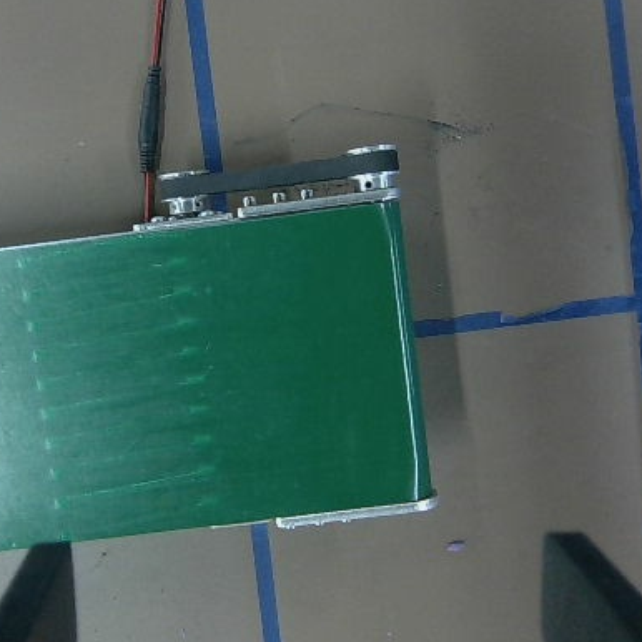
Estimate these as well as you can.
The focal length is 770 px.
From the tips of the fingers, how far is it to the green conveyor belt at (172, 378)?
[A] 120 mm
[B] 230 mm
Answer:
[B]
